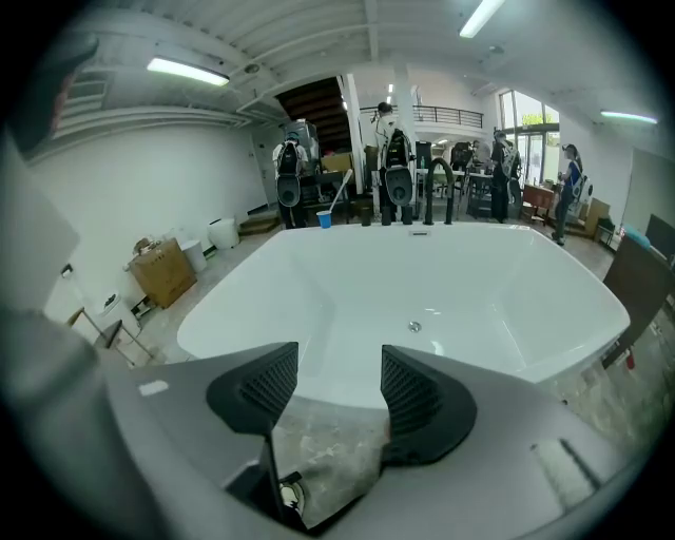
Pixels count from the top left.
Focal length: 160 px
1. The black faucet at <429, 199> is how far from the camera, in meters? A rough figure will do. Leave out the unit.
0.62
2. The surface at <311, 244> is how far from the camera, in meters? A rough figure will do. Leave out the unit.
0.67
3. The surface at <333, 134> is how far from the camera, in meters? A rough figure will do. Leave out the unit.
3.23
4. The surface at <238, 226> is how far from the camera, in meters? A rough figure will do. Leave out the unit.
3.10
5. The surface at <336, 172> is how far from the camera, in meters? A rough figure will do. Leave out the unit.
2.24
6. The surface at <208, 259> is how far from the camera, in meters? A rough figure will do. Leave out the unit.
2.20
